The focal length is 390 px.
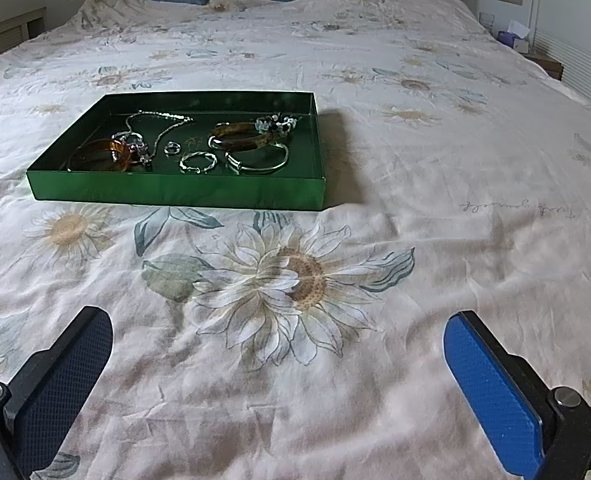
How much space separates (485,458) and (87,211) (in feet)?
1.205

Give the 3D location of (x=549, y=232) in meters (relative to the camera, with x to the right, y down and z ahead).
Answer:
(0.242, -0.001, 0.317)

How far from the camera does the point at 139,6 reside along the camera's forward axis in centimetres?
129.0

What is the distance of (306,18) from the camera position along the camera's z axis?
3.918ft

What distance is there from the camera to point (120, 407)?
19.5cm

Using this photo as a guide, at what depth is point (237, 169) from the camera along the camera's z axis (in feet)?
1.282

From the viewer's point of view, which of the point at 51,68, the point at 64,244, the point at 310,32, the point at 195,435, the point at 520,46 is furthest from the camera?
the point at 520,46

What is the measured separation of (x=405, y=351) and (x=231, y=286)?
0.414ft

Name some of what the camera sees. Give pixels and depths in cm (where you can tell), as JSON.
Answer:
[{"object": "bed", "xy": [333, 398], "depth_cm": 21.0}, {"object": "amber bangle", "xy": [101, 155]}, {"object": "silver chain necklace", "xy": [159, 125]}, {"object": "green tray", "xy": [175, 192], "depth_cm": 33.6}, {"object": "thin silver bangle", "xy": [261, 162]}, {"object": "small silver ring", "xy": [199, 162]}]

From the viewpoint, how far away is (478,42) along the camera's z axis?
1004 millimetres

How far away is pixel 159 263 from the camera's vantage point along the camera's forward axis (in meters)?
0.284

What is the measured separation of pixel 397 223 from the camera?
1.072 ft

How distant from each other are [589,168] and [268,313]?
46.8cm

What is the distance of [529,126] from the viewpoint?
0.510 meters

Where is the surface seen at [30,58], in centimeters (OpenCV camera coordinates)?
(-81.9, -53.8, 90.3)

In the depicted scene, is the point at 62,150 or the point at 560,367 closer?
the point at 560,367

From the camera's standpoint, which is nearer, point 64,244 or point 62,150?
point 64,244

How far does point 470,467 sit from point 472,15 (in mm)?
1614
